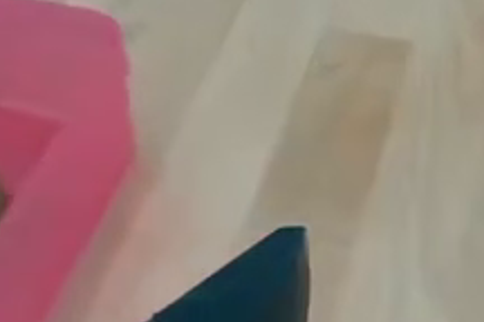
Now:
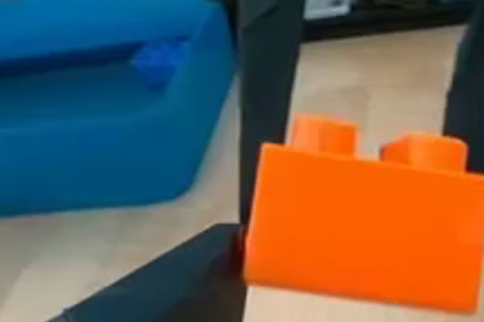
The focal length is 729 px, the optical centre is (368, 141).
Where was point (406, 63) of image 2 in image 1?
out of view
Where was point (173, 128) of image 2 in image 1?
out of view
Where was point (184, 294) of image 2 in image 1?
on the gripper
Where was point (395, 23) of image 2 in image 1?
out of view
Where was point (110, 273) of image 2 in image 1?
out of view
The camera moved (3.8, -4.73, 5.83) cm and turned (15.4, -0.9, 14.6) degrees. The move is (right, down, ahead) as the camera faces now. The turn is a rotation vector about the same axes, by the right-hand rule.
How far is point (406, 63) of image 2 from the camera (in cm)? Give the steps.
Match in image 1: out of view, so can't triangulate
Depth by eye ≈ 51.0 cm
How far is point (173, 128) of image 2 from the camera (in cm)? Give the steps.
Match in image 1: out of view, so can't triangulate
Depth by eye ≈ 40.5 cm
